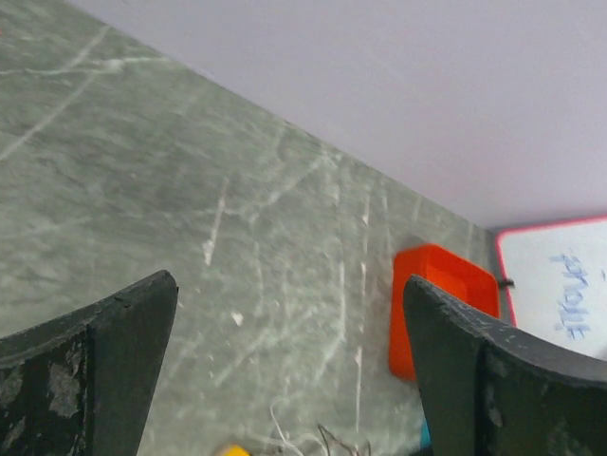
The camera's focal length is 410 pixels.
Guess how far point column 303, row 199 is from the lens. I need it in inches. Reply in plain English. The depth of point column 303, row 199 is 21.0 in.
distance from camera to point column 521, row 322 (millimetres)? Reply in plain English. The distance from the camera to point column 521, row 322 is 711 mm.
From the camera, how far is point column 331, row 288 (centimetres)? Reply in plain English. Looking through the camera, point column 331, row 288 is about 52.1 cm away.
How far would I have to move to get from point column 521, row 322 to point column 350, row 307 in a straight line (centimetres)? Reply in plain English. The Euclidean distance from point column 521, row 322 to point column 350, row 307 measures 37.2 cm.
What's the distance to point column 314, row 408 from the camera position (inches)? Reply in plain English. The distance between the lens and point column 314, row 408 is 18.1 in.
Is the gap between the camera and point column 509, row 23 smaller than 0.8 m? Yep.
